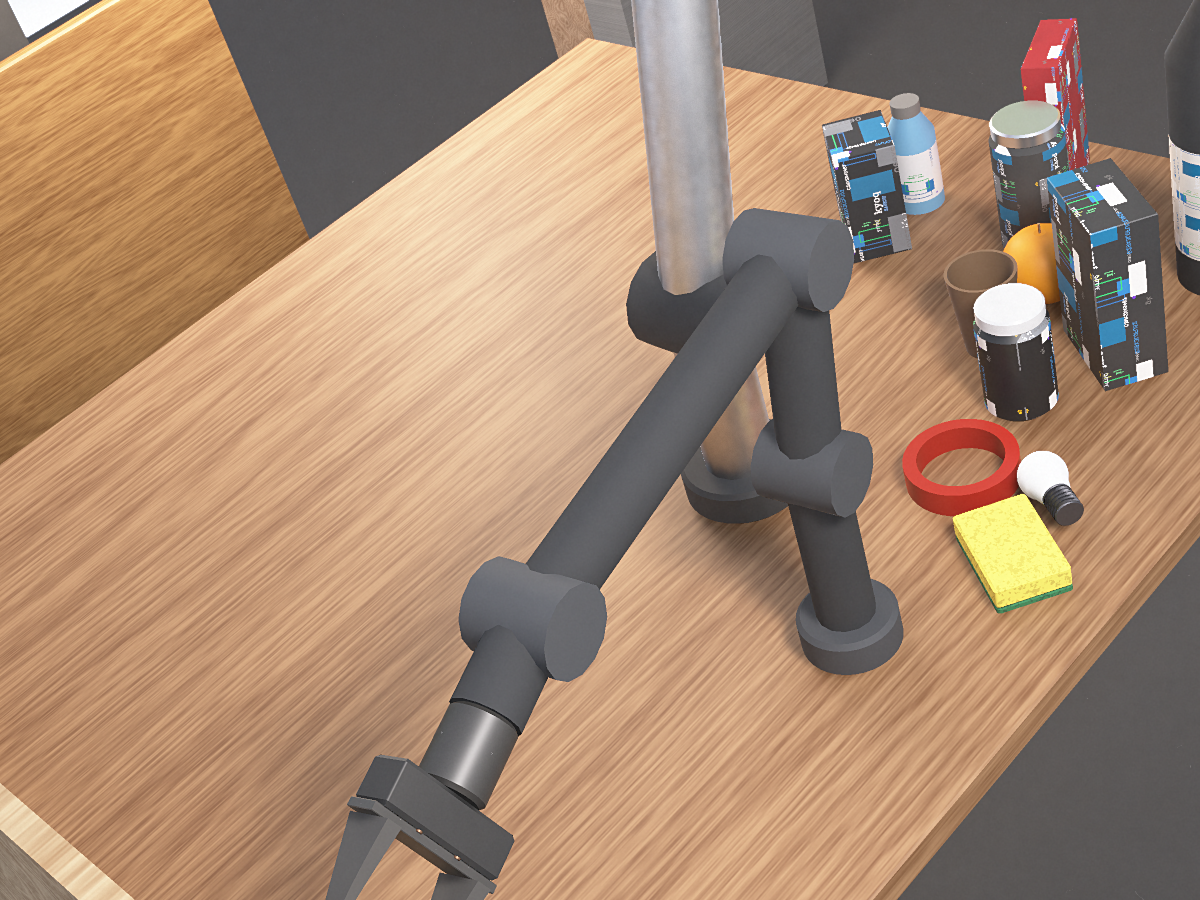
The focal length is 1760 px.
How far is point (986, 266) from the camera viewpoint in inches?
64.41

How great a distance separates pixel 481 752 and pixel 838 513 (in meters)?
0.370

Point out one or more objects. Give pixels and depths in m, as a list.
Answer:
- bulb (1050, 486): 1.447 m
- jar (1025, 162): 1.664 m

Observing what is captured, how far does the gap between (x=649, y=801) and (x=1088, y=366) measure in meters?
0.589

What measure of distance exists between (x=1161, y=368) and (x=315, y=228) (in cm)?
285.7

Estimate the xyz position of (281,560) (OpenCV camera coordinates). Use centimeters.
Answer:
(-30.4, 10.6, 168.2)

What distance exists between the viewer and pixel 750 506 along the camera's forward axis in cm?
153.8

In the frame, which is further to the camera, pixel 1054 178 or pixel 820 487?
pixel 1054 178

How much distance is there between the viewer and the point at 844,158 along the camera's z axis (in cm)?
173.7

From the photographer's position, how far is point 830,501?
4.151 ft

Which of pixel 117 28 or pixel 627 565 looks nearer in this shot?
pixel 627 565

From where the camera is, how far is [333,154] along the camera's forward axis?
4.397 meters

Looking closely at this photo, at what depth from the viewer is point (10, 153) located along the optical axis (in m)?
2.768

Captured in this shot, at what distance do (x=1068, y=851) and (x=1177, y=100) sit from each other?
1.163 meters

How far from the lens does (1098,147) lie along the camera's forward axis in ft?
6.116

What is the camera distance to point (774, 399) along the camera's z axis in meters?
1.260

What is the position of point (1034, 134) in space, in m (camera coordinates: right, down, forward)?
(0.407, -0.296, 1.649)

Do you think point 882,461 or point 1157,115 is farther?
point 1157,115
